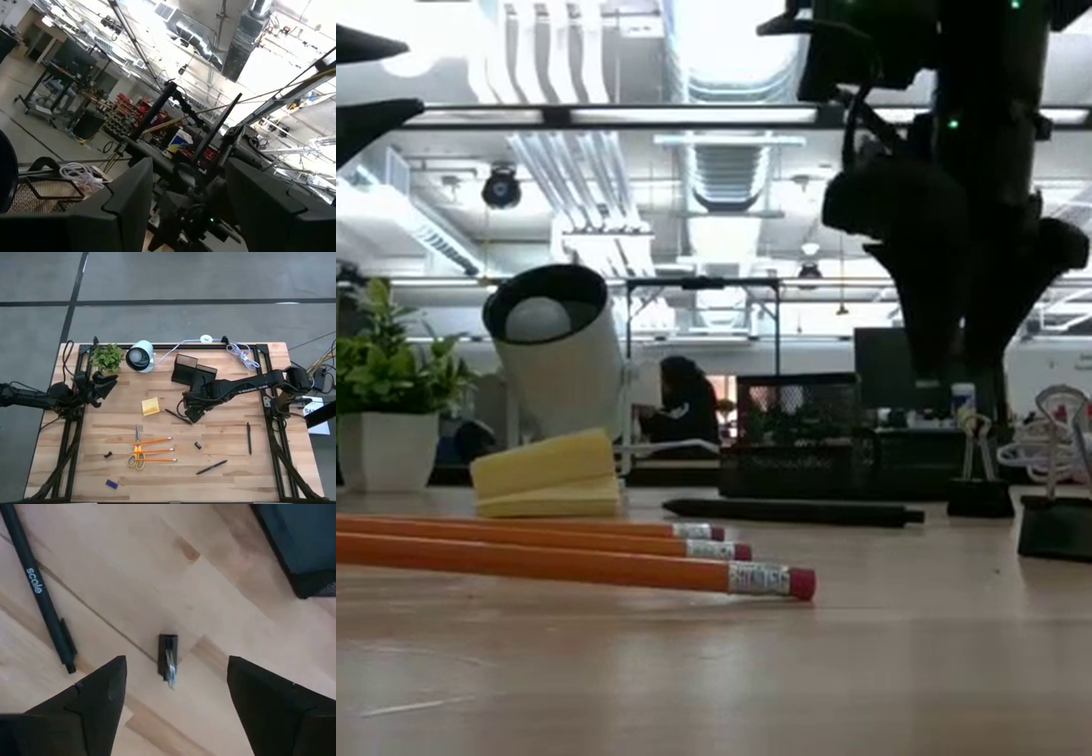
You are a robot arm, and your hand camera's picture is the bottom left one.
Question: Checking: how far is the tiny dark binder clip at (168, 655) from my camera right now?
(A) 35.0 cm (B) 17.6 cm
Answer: B

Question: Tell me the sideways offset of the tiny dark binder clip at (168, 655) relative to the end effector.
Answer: Left by 0.5 cm

